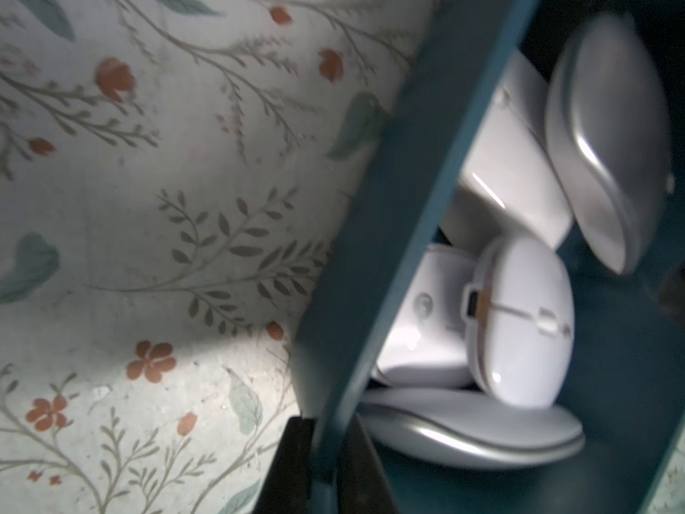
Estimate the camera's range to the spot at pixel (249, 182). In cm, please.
11.8 cm
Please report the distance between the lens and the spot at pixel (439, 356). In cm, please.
12.0 cm
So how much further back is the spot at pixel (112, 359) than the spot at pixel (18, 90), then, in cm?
2.1 cm
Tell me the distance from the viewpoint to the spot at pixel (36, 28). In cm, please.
8.6 cm
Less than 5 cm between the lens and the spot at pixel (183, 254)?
no
